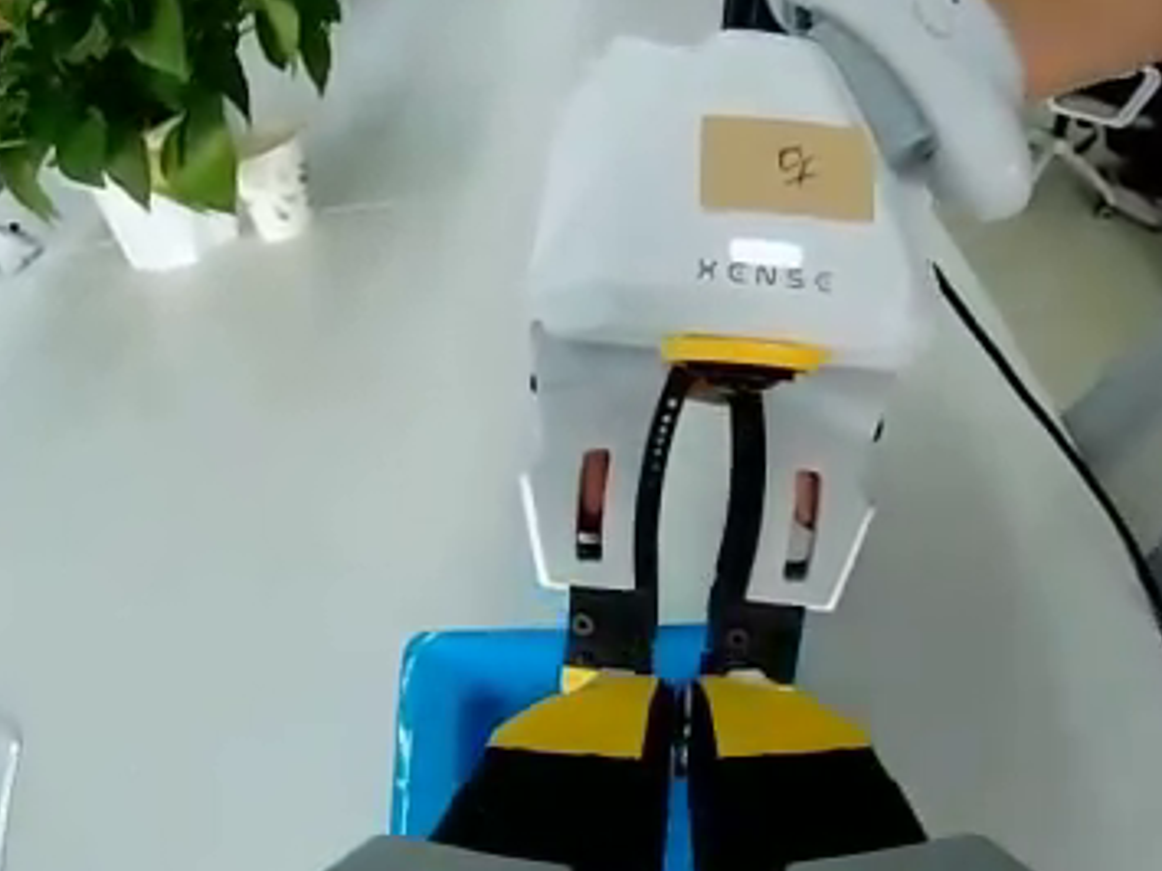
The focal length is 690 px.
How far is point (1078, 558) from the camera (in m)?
0.293
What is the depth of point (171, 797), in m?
0.192
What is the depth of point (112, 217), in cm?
41.7
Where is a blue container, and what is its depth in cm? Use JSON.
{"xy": [469, 682], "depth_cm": 23.3}
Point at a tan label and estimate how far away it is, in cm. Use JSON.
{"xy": [761, 165], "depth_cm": 9.6}
